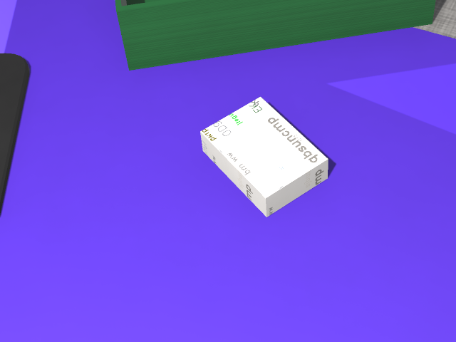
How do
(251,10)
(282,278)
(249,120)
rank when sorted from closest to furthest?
(282,278) < (249,120) < (251,10)

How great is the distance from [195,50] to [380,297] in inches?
12.15

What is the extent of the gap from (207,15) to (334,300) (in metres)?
0.296

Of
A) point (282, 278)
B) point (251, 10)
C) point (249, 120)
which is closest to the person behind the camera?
point (282, 278)

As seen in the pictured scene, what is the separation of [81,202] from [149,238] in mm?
73

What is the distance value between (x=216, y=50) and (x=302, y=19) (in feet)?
0.287

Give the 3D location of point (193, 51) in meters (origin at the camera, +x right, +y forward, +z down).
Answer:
(-0.033, 0.840, -0.115)

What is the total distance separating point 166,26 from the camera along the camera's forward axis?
0.811 meters

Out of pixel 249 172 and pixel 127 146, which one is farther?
pixel 127 146

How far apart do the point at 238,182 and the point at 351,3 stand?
0.707 ft

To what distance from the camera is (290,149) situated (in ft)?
2.408

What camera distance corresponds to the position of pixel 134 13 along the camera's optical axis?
0.794 meters

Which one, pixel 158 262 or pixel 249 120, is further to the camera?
pixel 249 120

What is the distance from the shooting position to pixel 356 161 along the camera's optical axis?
29.80 inches

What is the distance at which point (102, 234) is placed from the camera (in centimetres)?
72.6

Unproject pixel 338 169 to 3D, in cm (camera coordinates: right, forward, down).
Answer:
(9.5, 75.2, -0.1)

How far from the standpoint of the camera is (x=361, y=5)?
2.712 ft

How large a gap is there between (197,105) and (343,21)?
164 mm

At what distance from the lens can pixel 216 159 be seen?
2.477 feet

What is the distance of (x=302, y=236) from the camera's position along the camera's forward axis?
2.335 feet

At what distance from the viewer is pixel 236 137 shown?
0.747 m

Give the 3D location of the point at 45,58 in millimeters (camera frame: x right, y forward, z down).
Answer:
(-181, 866, -112)

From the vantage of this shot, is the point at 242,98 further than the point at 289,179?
Yes
